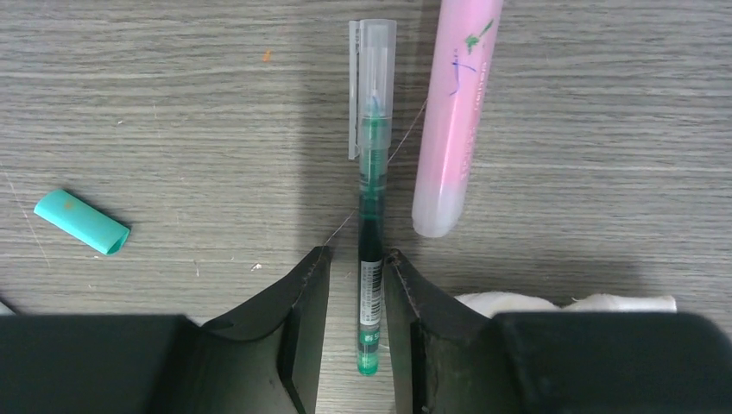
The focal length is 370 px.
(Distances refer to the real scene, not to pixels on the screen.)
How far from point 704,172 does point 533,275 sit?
0.228 ft

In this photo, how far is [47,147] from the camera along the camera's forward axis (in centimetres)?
13.9

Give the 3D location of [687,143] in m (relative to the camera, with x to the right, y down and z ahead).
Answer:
(0.114, -0.024, 0.129)

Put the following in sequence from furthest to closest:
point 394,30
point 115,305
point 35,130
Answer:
1. point 115,305
2. point 35,130
3. point 394,30

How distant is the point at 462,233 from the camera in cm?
14.6

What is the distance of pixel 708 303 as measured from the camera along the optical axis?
0.153 meters

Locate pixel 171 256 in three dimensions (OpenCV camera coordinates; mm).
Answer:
(-79, 19, 155)

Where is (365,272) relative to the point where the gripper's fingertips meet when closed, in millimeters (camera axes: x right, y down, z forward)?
(5, 5, -7)

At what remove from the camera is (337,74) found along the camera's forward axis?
0.125 m

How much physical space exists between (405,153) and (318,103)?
35mm

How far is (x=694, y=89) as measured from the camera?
12.3 cm

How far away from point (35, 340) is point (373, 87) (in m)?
0.104

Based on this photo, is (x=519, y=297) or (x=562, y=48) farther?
(x=519, y=297)

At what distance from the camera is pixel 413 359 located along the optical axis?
0.068 m

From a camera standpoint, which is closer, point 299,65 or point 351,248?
point 299,65

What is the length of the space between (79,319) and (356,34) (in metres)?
0.111

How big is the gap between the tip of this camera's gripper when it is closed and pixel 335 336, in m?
0.043

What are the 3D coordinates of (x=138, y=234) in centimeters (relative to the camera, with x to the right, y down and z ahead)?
(-9.1, 0.9, 15.1)

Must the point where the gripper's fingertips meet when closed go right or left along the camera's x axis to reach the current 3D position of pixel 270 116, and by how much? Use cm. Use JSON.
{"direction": "left", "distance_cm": 2.9}

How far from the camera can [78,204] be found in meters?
0.142

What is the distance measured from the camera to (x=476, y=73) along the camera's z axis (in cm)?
11.0

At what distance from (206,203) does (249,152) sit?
0.091 ft

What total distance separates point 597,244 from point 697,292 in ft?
0.164

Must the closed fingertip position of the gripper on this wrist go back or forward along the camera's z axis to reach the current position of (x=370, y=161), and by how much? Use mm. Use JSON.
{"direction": "back", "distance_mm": 23}

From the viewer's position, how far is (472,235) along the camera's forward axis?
0.478 feet

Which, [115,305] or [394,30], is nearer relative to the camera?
[394,30]

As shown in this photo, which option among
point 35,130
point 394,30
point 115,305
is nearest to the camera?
point 394,30
